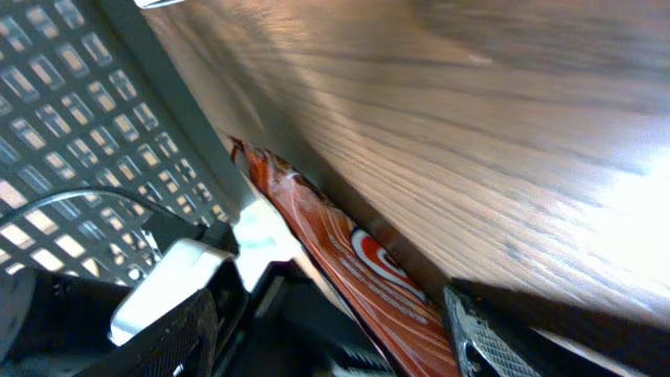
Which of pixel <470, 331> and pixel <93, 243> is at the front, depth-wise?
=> pixel <470, 331>
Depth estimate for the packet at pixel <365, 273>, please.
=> ~110 mm
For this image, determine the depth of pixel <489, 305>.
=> ~76 mm
